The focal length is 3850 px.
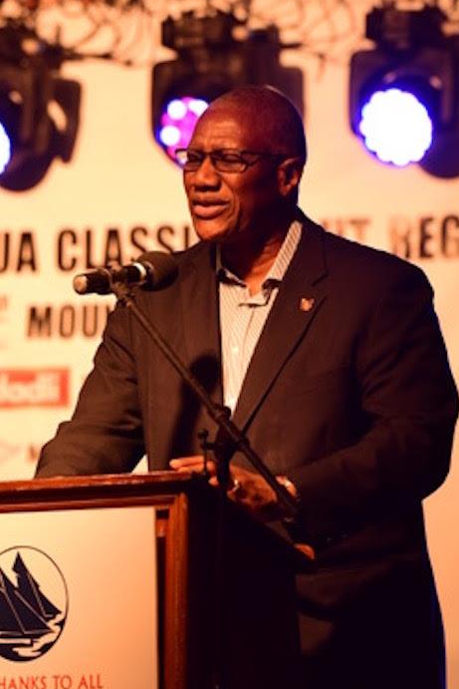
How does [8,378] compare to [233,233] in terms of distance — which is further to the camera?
[8,378]

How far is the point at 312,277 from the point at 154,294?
46cm

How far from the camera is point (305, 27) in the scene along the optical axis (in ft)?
51.6

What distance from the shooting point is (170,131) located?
50.7 feet

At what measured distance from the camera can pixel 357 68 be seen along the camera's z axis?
1539 centimetres

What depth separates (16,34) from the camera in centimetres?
1554

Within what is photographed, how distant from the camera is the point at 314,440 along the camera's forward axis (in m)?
7.74

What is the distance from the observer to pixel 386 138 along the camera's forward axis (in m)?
15.2

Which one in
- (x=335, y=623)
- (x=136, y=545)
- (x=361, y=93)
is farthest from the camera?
(x=361, y=93)

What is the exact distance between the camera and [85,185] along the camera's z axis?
1579 cm

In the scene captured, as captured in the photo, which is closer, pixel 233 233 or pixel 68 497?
pixel 68 497

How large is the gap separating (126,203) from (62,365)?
0.72 metres

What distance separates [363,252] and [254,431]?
1.96 feet

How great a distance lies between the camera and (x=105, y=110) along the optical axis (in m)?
15.9

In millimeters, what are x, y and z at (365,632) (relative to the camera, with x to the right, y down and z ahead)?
(273, 576, 7719)

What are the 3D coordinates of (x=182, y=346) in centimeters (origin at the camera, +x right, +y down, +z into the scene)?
(-10, 0, 805)

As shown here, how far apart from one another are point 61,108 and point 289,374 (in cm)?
820

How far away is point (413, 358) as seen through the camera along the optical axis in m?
7.84

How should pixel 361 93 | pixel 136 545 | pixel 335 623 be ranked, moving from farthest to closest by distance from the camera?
pixel 361 93
pixel 335 623
pixel 136 545

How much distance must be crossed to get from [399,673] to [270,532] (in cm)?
76

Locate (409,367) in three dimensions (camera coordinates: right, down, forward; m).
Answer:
(0.37, 0.05, 7.83)

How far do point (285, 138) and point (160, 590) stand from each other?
6.80 ft

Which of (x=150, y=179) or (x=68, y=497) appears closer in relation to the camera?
(x=68, y=497)
